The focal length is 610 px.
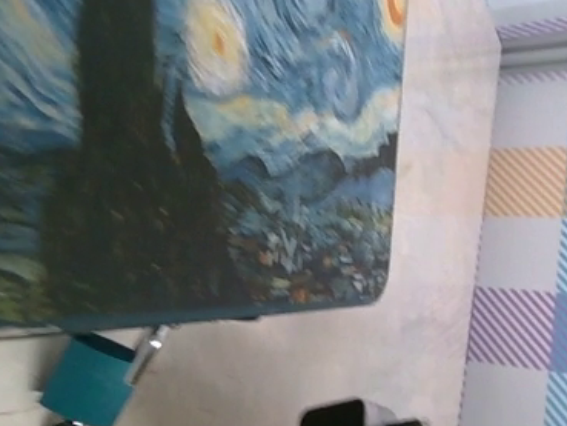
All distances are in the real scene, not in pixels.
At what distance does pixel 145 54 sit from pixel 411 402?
1.419 feet

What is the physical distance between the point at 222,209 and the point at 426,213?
1.276ft

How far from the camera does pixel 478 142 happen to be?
2.111 ft

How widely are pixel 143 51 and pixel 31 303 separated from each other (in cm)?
5.0

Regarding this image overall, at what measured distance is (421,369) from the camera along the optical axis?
1.656ft

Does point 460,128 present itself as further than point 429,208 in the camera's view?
Yes

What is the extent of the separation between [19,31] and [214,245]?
0.059 m

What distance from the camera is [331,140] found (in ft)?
0.584

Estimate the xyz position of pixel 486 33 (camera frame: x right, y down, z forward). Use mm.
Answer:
(217, -192, 659)

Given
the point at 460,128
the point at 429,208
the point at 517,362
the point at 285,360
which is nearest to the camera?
the point at 285,360

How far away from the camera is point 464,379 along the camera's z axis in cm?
69.0

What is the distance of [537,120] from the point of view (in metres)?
0.750

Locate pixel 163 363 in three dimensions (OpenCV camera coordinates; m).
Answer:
(-0.046, 0.058, 0.229)

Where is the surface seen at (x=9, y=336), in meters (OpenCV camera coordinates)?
(-0.041, 0.019, 0.090)

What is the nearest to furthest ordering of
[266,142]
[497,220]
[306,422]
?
[266,142]
[306,422]
[497,220]

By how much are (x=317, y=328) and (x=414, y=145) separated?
0.631ft

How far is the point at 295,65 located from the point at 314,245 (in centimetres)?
4.9

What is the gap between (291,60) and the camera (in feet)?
0.518

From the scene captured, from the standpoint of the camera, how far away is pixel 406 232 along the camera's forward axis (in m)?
0.460

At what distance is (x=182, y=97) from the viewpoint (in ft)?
0.401

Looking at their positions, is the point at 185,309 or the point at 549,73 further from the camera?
the point at 549,73

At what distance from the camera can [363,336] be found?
1.293 ft
